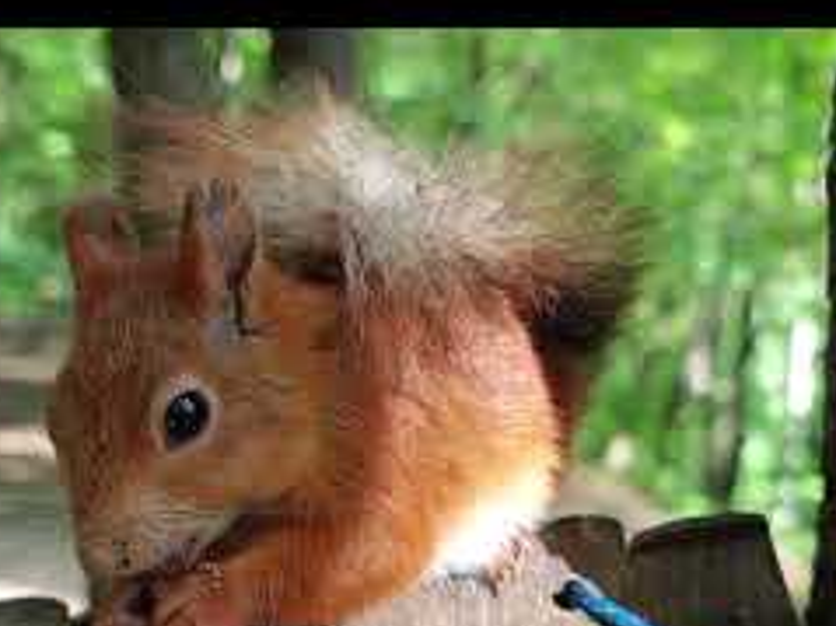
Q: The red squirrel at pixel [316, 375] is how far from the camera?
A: about 39.2 cm
